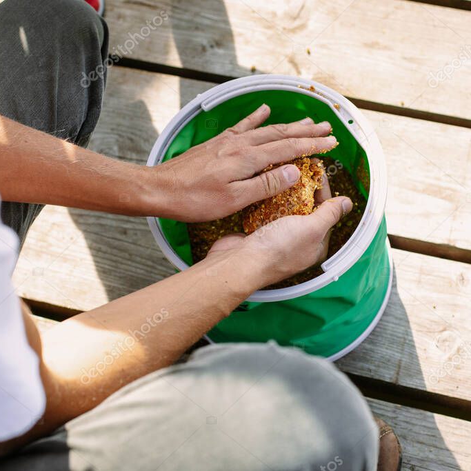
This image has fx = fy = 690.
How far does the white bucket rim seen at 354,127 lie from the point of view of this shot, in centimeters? 75.5
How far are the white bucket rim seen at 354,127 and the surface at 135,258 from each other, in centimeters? 37.0
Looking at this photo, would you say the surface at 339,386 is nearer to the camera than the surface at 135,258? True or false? True.
